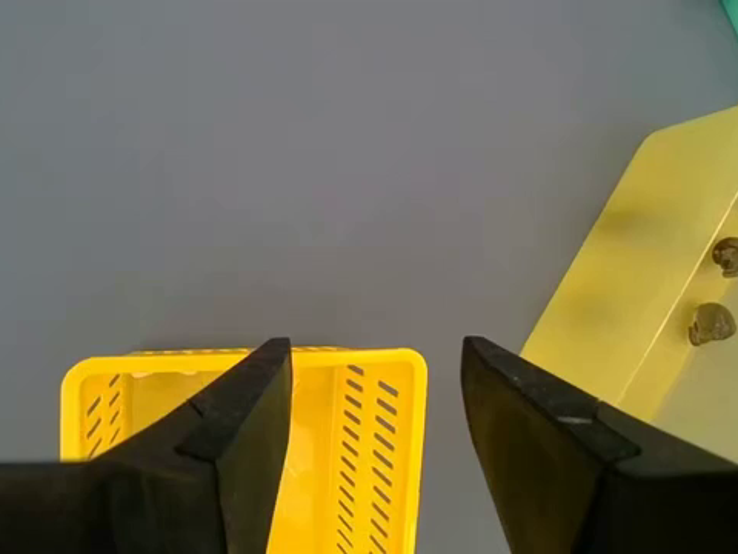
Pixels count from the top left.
[INFO] the small yellow crate at column 322, row 447 left/right of gripper: left
[INFO] forward reach from the jaw tips to the small yellow crate at column 322, row 447 (m): 0.088
